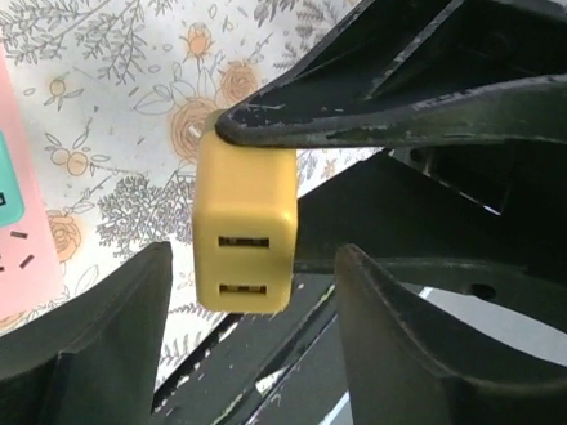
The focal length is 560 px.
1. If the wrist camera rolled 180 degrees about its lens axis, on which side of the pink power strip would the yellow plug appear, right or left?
left
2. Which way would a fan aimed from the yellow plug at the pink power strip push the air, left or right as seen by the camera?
left
